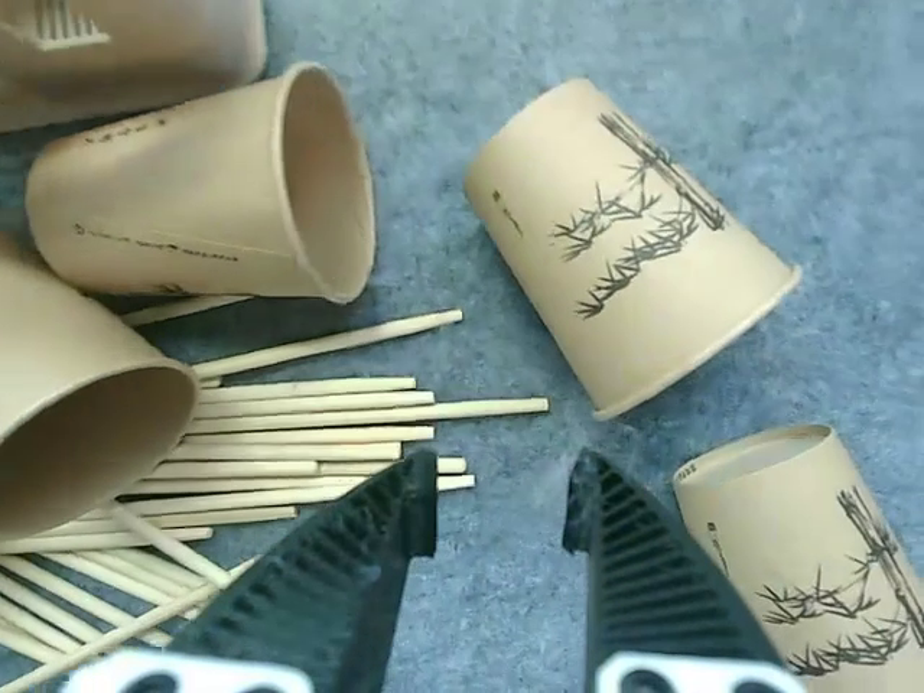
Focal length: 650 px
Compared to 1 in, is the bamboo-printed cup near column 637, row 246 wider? Yes.
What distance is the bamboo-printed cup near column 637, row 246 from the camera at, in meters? 0.176 m, roughly.
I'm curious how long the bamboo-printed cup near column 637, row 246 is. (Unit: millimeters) I'd say 87 mm.
